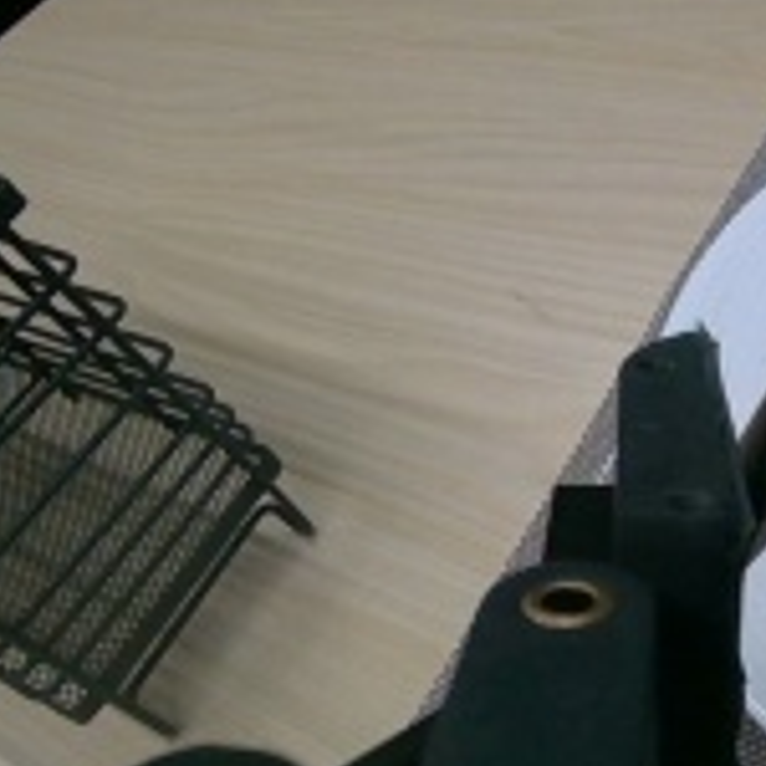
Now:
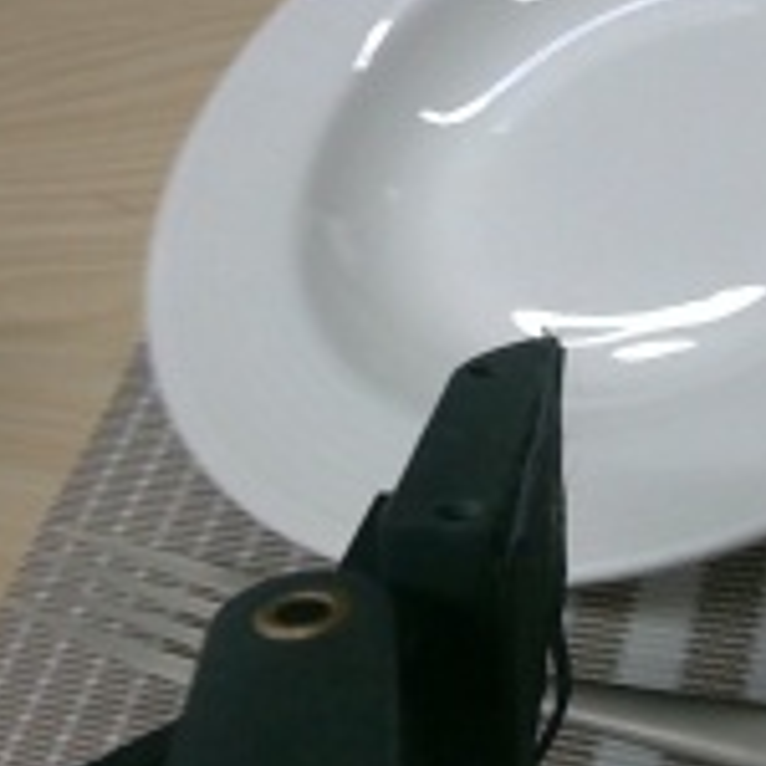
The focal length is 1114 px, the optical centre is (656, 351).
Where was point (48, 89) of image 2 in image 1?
[462, 168]
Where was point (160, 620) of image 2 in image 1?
hidden
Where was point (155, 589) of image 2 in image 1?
hidden
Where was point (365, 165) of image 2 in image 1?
out of view
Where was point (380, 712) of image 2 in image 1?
on the gripper
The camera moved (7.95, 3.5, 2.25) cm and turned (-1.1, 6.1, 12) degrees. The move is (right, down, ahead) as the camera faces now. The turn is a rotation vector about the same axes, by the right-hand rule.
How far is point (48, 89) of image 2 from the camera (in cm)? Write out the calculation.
Same point in image 1: (462, 168)
Lens distortion: small
With the camera's turn undone = (462, 168) rotated by (1.1, -6.1, -12) degrees = (300, 199)
Shift in x = 300 - 48 = 252 px
Pixels from centre = 300 - 656 = -356 px
Depth = (focal length * move right - pixels from centre * move ahead) / shift = (1114 * 7.95 - (-356) * 2.25) / 252 = (8856.3 - (-801)) / 252 = 9657.3 / 252 = 38.3 cm
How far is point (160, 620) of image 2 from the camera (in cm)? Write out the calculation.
Same point in image 1: hidden, so can't triangulate
Depth ~ 22.6 cm
